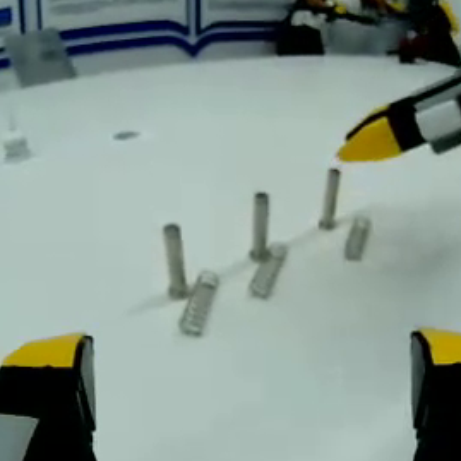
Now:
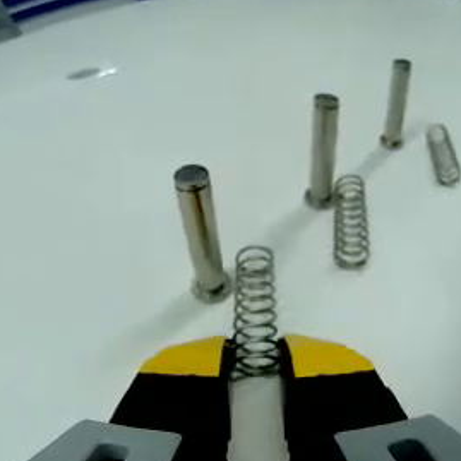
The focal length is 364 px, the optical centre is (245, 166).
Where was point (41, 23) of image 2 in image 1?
[95, 65]
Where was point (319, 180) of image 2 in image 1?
[257, 245]
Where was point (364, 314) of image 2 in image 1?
[257, 322]
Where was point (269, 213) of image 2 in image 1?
[225, 259]
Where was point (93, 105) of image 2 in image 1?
[130, 165]
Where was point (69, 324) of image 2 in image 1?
[96, 298]
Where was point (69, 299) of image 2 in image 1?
[98, 286]
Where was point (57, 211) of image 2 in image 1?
[97, 236]
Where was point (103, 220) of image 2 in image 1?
[126, 246]
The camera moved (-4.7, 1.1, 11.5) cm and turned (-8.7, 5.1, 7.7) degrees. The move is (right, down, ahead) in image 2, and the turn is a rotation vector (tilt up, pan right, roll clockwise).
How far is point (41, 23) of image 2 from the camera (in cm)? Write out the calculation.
In image 1: (95, 65)
Lens distortion: too large to triangulate
Depth ≈ 172.6 cm
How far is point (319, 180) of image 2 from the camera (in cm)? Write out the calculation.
In image 1: (257, 245)
Lens distortion: small
Without the rotation = (257, 245) rotated by (8.7, -5.1, -7.7) degrees = (231, 189)
Shift in x = 231 − 319 = -88 px
Pixels from centre = 231 − 245 = -14 px
Depth = (focal length × move right − pixels from centre × move ahead) / shift = (364 × (-4.7) − (-14) × 11.5) / (-88) = (-1710.8 − (-161)) / (-88) = -1549.8 / (-88) = 17.6 cm
